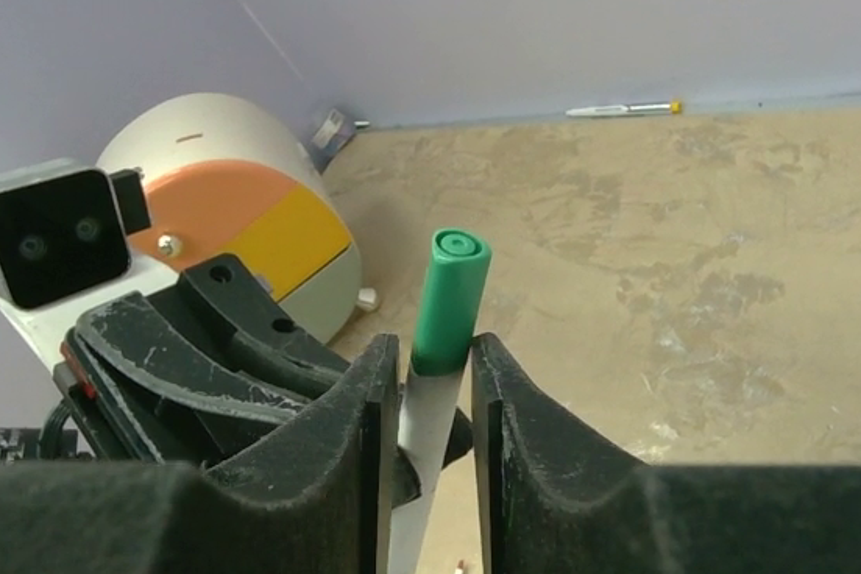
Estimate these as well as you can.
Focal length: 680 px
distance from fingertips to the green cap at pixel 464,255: 3.0 centimetres
